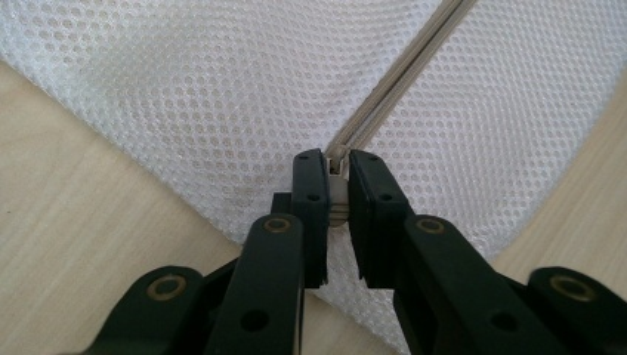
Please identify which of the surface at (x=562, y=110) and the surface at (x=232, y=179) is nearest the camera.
Should be the surface at (x=232, y=179).
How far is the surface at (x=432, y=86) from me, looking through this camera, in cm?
14cm from the camera.
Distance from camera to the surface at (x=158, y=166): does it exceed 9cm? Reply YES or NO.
YES
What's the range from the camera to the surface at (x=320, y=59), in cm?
Around 14cm.
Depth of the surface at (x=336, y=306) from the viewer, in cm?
12cm, roughly.
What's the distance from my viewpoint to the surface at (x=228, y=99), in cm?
Its depth is about 13cm.
